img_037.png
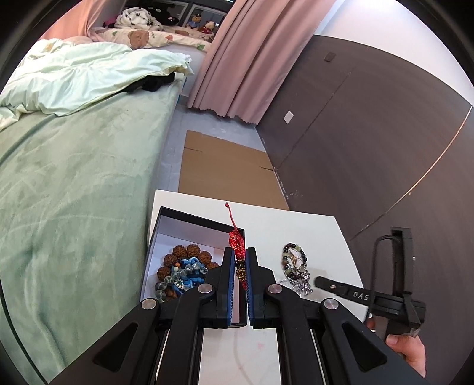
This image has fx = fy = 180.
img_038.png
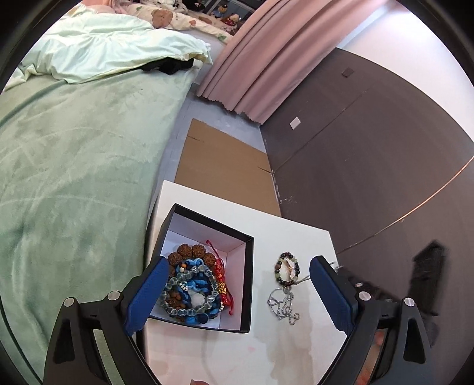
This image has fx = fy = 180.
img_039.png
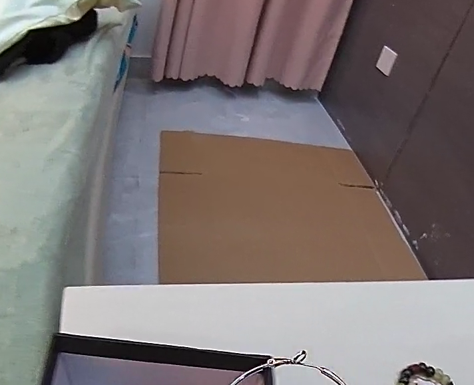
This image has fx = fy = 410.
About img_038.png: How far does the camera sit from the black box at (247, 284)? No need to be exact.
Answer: 189 millimeters
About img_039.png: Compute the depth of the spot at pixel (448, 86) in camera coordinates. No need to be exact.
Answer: 997 millimeters
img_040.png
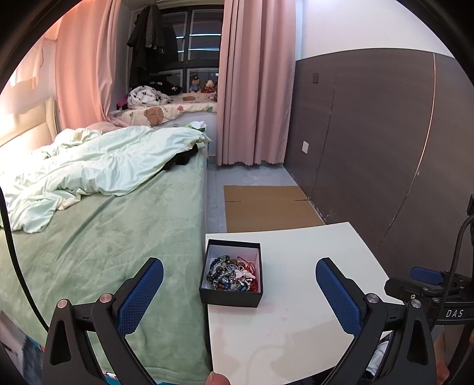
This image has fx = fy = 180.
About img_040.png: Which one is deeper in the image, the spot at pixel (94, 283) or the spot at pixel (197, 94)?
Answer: The spot at pixel (197, 94)
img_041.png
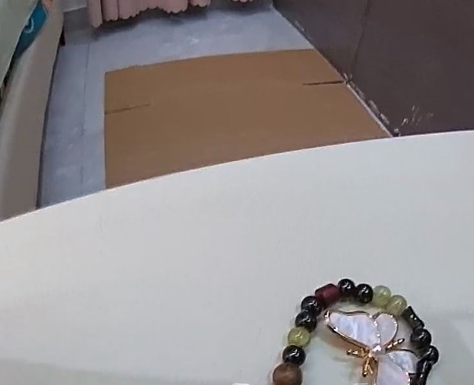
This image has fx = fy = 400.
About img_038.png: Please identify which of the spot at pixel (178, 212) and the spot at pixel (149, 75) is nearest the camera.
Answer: The spot at pixel (178, 212)
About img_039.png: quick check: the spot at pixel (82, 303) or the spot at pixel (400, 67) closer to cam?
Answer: The spot at pixel (82, 303)
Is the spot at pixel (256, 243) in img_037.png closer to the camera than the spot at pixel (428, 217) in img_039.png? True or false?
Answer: True
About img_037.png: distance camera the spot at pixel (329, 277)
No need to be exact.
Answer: 317 millimeters
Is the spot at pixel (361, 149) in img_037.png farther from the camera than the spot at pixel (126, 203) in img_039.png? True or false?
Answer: False
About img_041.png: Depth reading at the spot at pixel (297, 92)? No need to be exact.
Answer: 1093 millimeters
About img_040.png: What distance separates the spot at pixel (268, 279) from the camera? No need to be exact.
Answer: 359 millimeters
